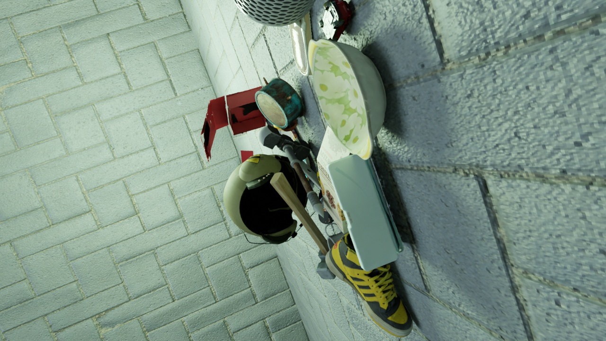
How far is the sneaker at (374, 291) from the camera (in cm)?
90.3
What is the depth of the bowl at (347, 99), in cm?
69.5
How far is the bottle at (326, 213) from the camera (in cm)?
115.0
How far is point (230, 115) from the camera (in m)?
1.427
